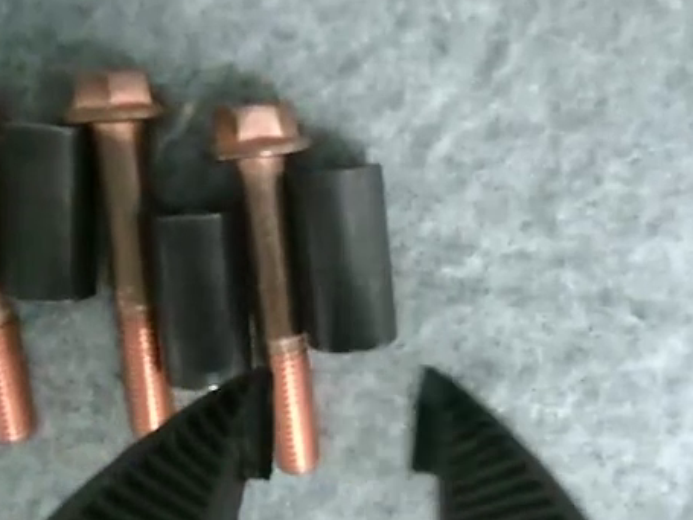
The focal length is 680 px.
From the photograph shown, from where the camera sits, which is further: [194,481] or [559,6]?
[559,6]

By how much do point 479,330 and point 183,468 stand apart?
0.221 feet

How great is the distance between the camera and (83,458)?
0.492ft

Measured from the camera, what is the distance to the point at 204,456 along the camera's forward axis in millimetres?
101

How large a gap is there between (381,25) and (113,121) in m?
0.05

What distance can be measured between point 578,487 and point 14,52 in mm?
145

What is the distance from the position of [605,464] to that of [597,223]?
0.05 m

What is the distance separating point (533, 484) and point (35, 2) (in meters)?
0.13

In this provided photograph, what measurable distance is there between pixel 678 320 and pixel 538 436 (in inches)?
1.41

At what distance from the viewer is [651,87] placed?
0.431 ft

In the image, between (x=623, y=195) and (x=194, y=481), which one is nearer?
(x=194, y=481)

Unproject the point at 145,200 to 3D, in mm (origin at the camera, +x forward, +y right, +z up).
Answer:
(132, -39, 12)

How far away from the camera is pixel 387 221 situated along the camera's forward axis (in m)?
0.14

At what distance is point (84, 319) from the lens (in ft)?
0.48

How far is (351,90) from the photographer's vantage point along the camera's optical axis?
5.32 inches

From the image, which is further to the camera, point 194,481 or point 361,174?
point 361,174

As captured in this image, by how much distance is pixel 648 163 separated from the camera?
5.25 inches

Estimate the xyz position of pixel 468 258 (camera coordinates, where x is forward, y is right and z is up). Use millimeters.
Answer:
(138, 24, 0)

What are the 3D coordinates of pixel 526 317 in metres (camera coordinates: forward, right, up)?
(0.139, 0.036, -0.012)

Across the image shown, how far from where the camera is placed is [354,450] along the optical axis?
145 mm

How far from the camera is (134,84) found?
12.5cm
